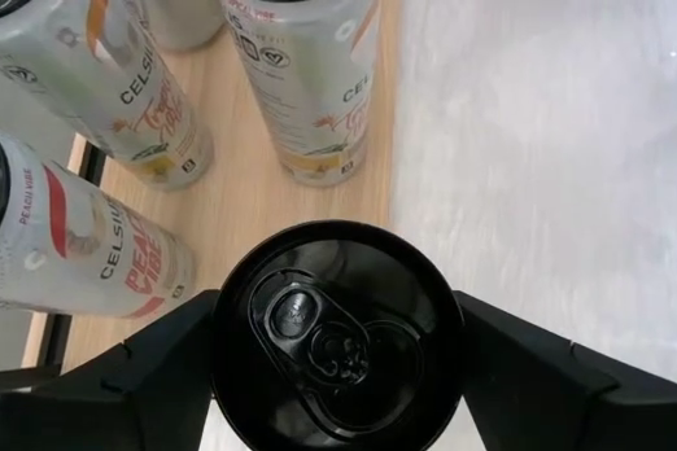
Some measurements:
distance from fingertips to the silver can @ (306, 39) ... 3 inches
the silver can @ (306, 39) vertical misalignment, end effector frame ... up 3 inches
